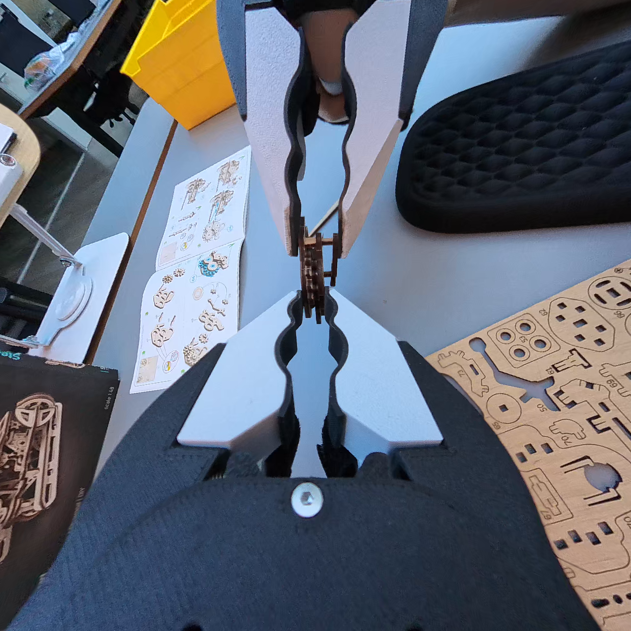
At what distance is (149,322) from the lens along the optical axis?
30.2cm

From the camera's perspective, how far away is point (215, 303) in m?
0.266

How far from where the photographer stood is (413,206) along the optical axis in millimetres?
196

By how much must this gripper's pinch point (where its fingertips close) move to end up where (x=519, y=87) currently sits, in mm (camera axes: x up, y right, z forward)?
(147, 145, 35)

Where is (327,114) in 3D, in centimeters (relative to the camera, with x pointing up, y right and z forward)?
(12.8, 0.7, 16.9)

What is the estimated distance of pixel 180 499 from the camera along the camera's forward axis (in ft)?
0.166

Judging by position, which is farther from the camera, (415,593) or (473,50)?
(473,50)

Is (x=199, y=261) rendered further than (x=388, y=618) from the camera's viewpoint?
Yes

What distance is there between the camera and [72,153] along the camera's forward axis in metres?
3.698

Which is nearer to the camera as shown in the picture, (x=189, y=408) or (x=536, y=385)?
(x=189, y=408)

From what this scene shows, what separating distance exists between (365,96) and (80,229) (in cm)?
353.9

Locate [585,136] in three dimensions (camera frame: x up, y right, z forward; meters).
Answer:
(0.107, 0.161, 0.158)

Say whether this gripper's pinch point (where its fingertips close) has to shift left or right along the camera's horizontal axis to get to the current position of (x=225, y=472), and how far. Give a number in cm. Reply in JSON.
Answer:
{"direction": "left", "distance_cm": 1.9}

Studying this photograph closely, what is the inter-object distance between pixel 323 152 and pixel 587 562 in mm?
344

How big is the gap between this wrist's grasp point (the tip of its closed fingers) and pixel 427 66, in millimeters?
276

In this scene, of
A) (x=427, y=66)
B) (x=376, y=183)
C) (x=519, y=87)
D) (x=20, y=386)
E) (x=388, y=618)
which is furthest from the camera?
(x=427, y=66)

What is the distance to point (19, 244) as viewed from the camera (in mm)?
3310

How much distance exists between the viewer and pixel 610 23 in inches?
7.59

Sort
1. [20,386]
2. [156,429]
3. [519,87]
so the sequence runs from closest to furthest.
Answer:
[156,429], [519,87], [20,386]

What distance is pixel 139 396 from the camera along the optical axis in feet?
0.895

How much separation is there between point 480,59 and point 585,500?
33.1 centimetres

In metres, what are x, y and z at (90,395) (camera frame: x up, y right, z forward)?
(-0.080, -0.226, 0.266)

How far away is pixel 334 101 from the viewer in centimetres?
15.9

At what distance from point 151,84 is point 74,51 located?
83.17 inches

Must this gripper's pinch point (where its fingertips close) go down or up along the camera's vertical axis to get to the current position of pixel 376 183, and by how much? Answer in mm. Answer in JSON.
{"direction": "up", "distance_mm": 48}

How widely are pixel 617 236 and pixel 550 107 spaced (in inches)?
3.79

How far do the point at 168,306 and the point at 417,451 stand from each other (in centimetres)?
30.2
